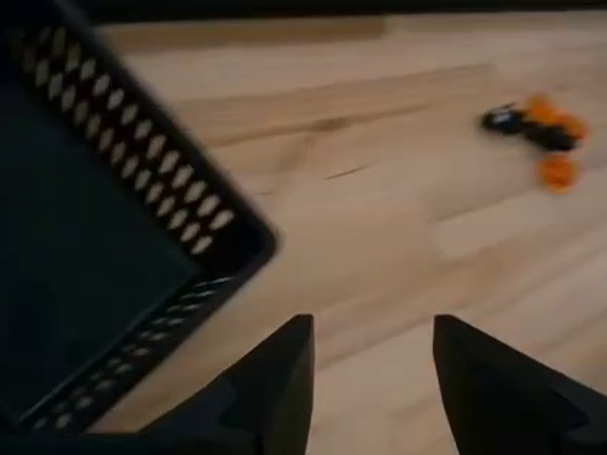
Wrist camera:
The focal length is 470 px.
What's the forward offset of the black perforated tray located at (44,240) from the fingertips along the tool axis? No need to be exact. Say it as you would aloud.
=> seventy millimetres
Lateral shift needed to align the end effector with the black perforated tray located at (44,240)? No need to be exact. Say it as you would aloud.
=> one hundred twenty-one millimetres left
